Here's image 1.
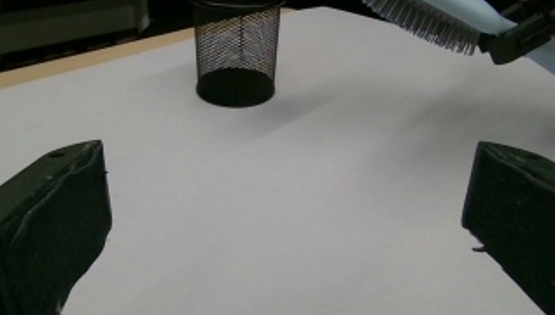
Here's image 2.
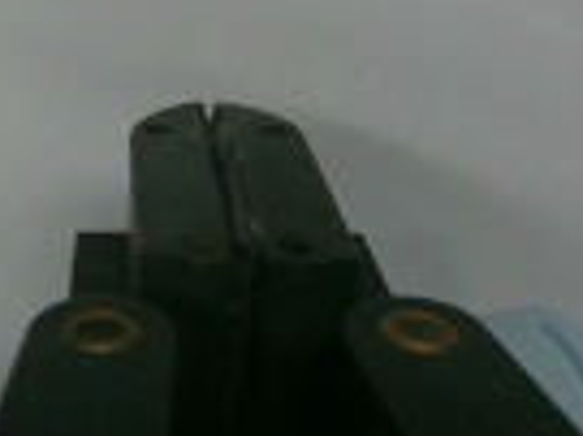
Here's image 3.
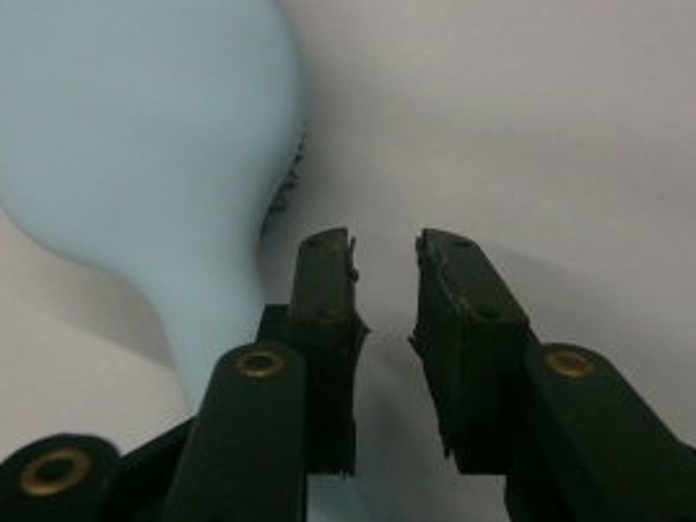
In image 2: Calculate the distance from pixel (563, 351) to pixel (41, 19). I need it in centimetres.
About 7.9 centimetres apart.

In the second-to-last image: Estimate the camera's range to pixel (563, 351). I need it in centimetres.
Approximately 12.5 centimetres.

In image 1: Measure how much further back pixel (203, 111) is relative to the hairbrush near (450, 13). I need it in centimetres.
By about 7.9 centimetres.

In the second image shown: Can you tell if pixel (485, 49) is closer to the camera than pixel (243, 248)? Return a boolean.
False

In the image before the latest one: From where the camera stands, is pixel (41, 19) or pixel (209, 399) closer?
Pixel (209, 399) is nearer.

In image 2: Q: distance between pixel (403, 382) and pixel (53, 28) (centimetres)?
Best guess: 7.5 centimetres.

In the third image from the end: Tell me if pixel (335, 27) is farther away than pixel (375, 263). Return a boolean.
True

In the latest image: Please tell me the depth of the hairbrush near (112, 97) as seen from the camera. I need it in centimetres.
11.0 centimetres or so.

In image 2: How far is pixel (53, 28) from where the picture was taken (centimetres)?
About 12.1 centimetres.

